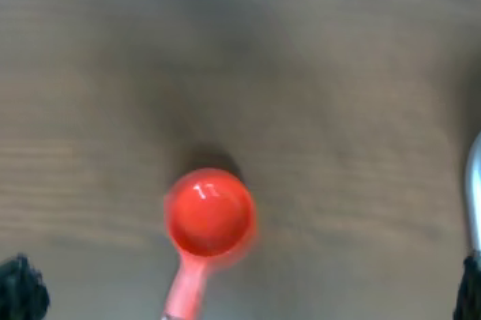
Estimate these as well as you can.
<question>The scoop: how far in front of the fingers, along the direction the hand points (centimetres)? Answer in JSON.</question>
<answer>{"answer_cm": 21.0}</answer>
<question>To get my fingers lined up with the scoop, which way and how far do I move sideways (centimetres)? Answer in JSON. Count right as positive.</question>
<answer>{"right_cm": -3.3}</answer>
